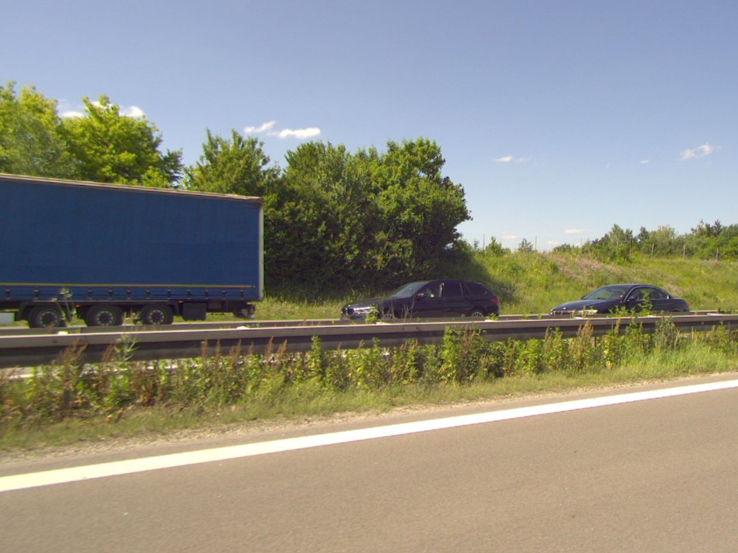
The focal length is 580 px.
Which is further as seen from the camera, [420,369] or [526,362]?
[526,362]

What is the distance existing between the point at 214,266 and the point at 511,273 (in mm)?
25546

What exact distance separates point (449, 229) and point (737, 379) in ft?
95.7

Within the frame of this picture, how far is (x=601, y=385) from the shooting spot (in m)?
7.42

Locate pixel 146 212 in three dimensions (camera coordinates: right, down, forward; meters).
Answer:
(-6.28, -1.76, 16.97)

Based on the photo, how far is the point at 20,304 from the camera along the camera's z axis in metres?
15.9

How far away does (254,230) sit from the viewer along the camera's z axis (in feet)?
60.1

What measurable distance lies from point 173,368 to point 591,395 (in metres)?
4.99

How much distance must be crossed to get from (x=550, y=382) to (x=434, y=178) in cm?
3413

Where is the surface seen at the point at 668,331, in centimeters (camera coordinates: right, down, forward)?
(533, 94, 988)

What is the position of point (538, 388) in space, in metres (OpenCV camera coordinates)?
(2.17, 1.37, 7.21)

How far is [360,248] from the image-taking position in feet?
106

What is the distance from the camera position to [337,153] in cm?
3319

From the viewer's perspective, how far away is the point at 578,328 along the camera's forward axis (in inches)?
341

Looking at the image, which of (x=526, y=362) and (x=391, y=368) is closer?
(x=391, y=368)

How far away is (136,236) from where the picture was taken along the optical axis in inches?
663

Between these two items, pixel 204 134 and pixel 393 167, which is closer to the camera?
pixel 204 134

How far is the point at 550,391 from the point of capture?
22.9 ft

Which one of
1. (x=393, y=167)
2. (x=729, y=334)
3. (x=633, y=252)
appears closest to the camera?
(x=729, y=334)

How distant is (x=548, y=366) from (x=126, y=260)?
12662 millimetres

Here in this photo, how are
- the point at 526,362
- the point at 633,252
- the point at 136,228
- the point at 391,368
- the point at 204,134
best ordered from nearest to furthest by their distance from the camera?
the point at 391,368, the point at 526,362, the point at 136,228, the point at 204,134, the point at 633,252

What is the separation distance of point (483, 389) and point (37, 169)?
27.8m

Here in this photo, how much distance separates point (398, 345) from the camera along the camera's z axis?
25.8 feet
